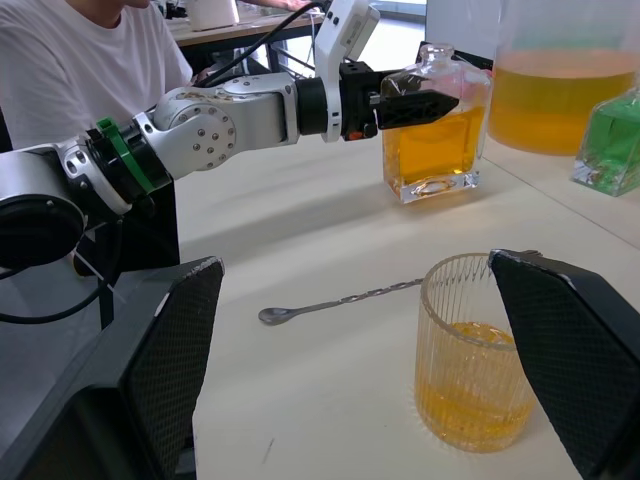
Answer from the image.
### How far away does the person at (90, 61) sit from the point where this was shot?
approx. 30.8 inches

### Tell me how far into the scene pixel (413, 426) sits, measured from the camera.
approx. 9.3 inches

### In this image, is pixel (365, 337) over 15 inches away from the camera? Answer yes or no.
no

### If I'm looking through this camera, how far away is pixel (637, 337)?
approx. 2.4 inches

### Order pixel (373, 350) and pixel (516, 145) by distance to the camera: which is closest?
pixel (373, 350)

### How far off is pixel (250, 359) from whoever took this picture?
approx. 11.3 inches

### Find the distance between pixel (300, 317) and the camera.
approx. 12.4 inches

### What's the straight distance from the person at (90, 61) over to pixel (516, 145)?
approx. 31.6 inches

